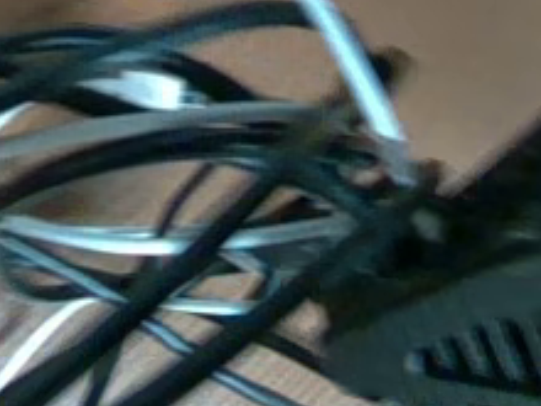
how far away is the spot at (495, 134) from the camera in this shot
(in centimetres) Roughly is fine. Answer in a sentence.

I'd estimate 36cm.

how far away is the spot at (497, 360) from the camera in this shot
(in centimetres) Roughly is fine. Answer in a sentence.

I'd estimate 13cm.

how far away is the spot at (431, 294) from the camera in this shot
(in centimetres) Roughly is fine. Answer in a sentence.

I'd estimate 12cm.

